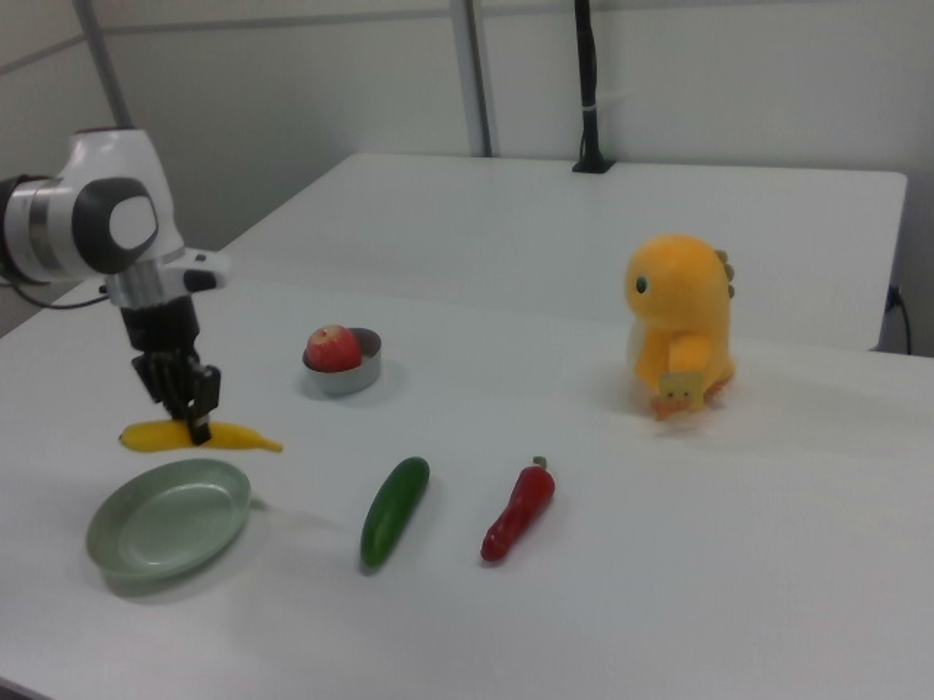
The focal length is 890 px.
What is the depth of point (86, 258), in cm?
81.1
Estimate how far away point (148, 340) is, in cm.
95.1
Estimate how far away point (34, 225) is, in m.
0.806
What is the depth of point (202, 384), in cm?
95.9
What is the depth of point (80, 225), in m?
0.800
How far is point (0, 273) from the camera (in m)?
0.836
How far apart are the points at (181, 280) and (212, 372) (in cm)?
10.7
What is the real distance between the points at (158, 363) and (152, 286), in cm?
11.2
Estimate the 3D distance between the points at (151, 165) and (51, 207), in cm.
12.5
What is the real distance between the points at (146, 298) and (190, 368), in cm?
9.3
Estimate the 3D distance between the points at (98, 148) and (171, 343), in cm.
21.6
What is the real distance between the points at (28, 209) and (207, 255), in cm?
20.0
